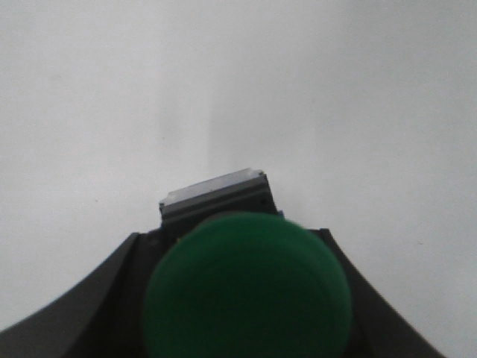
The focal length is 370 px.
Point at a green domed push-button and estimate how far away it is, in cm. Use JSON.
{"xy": [249, 286], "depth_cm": 6.9}
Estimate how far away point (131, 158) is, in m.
0.190
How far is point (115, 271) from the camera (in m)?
0.092
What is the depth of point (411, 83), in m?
0.195
